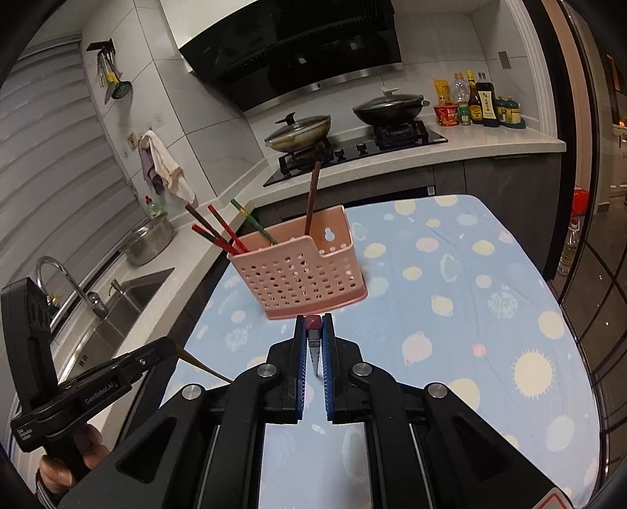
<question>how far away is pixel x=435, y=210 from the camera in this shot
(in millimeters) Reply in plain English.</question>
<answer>Estimated at 508 mm.</answer>
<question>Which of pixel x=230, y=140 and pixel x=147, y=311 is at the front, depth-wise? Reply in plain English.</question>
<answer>Pixel x=147, y=311, I think.</answer>
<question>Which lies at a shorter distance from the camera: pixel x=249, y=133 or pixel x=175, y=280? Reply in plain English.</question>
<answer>Closer: pixel x=175, y=280</answer>
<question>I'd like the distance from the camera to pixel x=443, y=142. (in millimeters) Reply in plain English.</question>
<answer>715 mm or so.</answer>
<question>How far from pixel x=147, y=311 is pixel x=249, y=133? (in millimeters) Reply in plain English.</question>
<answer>It's about 1137 mm.</answer>
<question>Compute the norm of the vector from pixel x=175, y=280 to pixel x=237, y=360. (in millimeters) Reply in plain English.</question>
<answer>About 333 mm.</answer>
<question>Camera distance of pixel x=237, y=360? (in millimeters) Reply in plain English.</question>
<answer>Somewhere near 373 mm.</answer>
